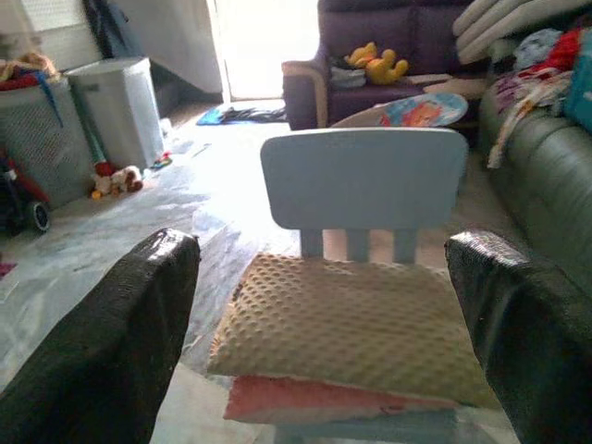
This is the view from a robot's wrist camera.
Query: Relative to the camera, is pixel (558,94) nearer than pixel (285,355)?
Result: No
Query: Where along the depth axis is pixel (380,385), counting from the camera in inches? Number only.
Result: 20.7
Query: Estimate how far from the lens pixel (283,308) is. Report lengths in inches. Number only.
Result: 24.5
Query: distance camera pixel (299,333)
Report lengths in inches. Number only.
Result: 22.8
